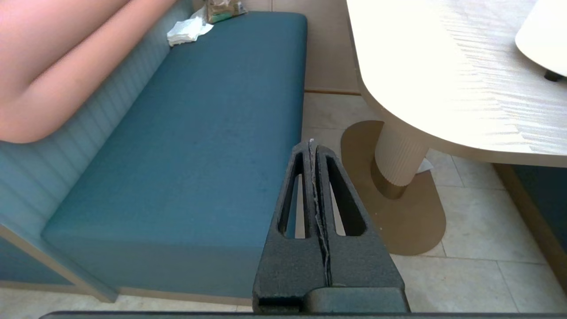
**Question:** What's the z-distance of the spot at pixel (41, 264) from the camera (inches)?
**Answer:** About 27.7 inches.

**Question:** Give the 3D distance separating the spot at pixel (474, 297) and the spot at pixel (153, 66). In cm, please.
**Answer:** Around 137.4 centimeters, point to point.

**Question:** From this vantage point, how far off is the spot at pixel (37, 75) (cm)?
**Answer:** 51.7 centimeters.

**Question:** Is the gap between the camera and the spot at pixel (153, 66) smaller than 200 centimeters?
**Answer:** Yes.

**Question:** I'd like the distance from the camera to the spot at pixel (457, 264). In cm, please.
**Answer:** 108.7 centimeters or so.

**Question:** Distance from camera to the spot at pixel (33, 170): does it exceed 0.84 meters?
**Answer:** No.

